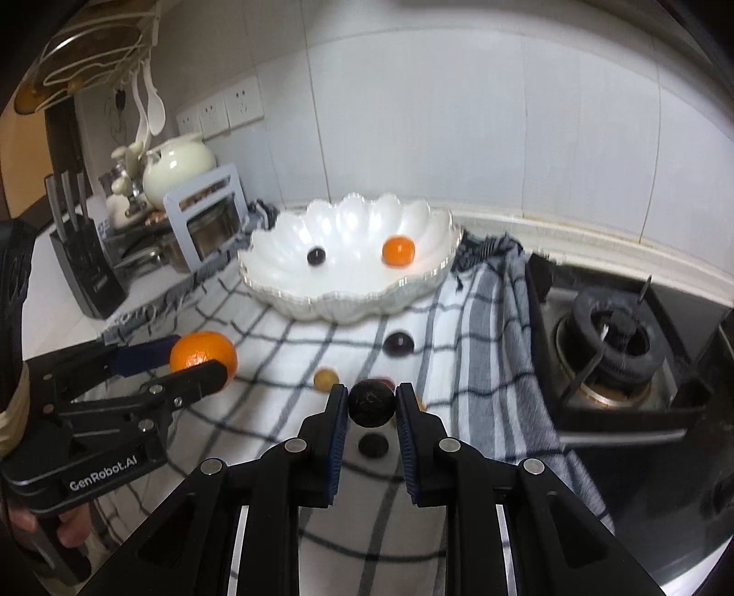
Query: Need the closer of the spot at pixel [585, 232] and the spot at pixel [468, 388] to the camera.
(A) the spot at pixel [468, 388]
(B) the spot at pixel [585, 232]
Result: A
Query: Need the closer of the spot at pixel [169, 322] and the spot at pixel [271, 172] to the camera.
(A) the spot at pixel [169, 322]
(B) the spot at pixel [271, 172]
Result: A
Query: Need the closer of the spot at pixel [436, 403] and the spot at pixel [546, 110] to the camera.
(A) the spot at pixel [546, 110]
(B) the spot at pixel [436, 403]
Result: B
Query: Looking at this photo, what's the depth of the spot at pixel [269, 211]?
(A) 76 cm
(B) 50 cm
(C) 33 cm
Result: B
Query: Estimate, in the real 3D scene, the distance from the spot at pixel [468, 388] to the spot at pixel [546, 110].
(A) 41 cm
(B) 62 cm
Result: A
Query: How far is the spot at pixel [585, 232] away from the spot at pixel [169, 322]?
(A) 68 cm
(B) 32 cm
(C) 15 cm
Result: A
